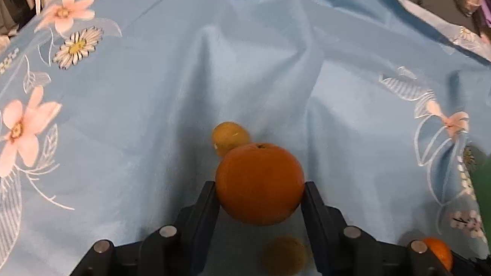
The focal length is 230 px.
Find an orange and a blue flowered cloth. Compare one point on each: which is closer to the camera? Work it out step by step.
Orange: pixel (258, 178), depth ≈ 10.1 cm
Blue flowered cloth: pixel (85, 140), depth ≈ 13.6 cm
Depths: 10.1 < 13.6
Closer to the camera: orange
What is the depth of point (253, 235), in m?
0.134
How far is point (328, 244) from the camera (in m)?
0.073
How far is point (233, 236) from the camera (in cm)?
13.0
